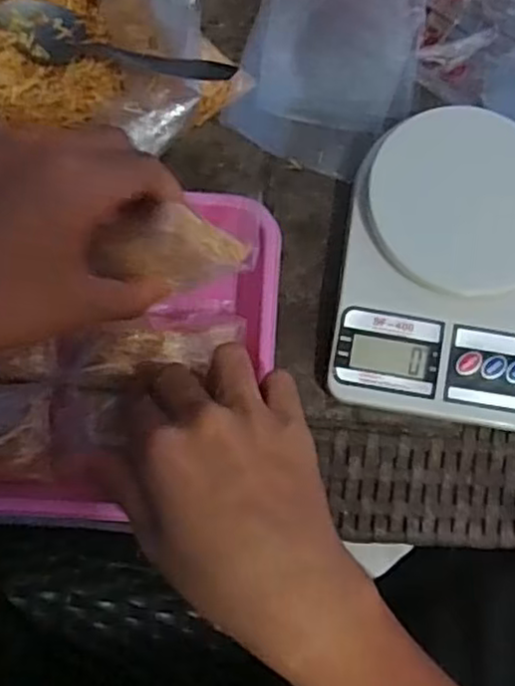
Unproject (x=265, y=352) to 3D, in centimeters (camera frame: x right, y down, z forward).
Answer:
(0.4, 0.6, 36.2)

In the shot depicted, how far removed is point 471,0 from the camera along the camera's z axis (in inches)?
18.04

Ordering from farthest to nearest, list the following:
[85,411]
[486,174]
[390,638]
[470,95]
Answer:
[470,95] > [486,174] > [85,411] > [390,638]

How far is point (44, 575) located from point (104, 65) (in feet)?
1.116

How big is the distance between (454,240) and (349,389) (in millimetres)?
106

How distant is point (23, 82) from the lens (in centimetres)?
40.3

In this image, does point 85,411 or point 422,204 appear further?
point 422,204

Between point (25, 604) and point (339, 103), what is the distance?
0.396 m

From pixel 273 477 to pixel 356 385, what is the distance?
128 millimetres

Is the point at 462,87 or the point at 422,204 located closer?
the point at 422,204

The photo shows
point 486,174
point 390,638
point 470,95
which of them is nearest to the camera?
point 390,638

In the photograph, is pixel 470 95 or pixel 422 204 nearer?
pixel 422 204

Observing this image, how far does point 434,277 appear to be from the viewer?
1.270 ft

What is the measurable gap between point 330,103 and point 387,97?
37 mm

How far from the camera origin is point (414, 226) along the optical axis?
39.3 cm

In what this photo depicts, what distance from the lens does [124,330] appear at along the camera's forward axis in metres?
0.361

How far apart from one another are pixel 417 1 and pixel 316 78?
3.26 inches

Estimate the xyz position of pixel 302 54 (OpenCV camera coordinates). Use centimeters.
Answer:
(2.9, -18.3, 43.4)

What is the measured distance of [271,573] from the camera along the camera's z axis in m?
0.249

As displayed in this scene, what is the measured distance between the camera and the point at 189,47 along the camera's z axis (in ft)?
1.187

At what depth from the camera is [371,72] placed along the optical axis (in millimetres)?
434

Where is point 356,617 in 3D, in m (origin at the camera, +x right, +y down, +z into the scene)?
(0.037, 0.103, 0.252)

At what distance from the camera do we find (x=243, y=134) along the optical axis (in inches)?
16.58
